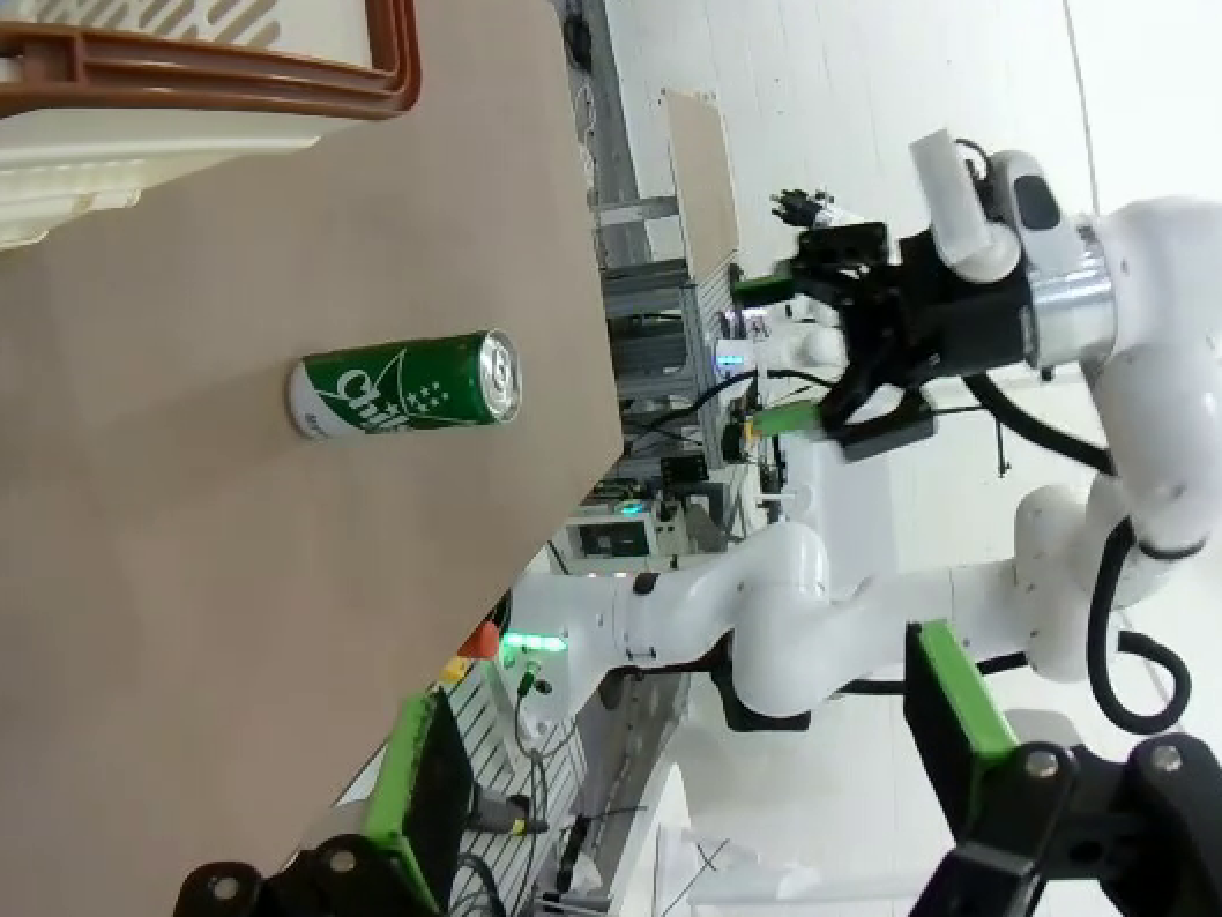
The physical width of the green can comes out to 0.05 meters.
